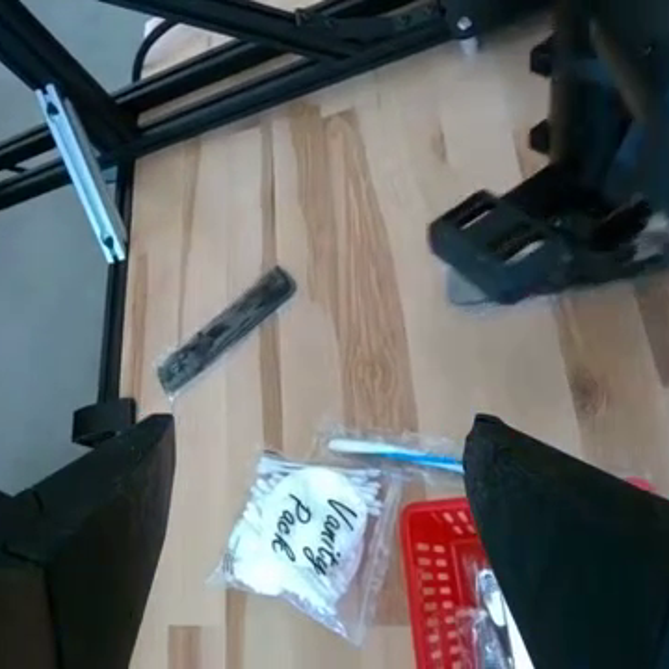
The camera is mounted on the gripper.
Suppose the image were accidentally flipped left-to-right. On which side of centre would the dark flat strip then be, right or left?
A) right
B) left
A
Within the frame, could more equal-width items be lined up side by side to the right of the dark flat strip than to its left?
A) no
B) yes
B
